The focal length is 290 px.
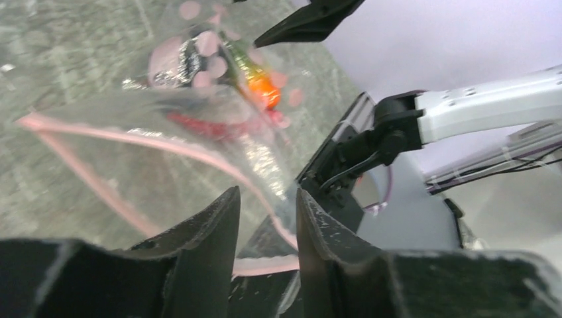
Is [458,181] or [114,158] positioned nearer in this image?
[114,158]

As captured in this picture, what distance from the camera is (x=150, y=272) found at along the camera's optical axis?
4.7cm

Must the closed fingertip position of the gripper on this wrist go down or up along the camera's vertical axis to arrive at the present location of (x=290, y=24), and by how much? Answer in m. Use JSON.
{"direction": "up", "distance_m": 0.153}

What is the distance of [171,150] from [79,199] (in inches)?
3.75

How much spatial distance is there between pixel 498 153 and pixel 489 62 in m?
0.204

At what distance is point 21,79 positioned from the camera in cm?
23.5

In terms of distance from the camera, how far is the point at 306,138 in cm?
47.0

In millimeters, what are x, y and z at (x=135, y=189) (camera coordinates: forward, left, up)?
(258, 131, -26)

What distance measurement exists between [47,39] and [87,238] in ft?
0.625

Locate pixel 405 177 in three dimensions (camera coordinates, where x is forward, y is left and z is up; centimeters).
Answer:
(66.7, -29.2, -3.8)

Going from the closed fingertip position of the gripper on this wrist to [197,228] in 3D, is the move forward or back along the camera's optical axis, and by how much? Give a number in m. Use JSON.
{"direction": "back", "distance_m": 0.060}

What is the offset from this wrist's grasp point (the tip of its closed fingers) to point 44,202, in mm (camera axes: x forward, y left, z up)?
(62, 170, -14)

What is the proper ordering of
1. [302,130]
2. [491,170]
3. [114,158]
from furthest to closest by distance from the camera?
[491,170] > [302,130] > [114,158]

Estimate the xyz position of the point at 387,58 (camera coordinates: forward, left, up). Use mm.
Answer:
(663, -249, 238)

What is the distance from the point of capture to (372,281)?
0.040 m

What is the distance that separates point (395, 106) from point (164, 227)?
1.127ft

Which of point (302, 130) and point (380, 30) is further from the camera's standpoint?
point (380, 30)

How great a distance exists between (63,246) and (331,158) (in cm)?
45.5

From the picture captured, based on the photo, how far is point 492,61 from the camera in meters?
0.576

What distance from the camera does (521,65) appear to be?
0.558 m

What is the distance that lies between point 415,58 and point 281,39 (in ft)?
1.525

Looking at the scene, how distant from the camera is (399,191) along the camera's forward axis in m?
0.618

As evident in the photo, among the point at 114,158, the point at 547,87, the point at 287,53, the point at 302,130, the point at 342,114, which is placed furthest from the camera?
the point at 342,114

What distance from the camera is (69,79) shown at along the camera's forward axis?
0.261 m

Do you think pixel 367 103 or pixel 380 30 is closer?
pixel 380 30

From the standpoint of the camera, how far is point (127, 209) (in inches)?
9.71

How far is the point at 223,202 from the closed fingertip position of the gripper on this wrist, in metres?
0.036
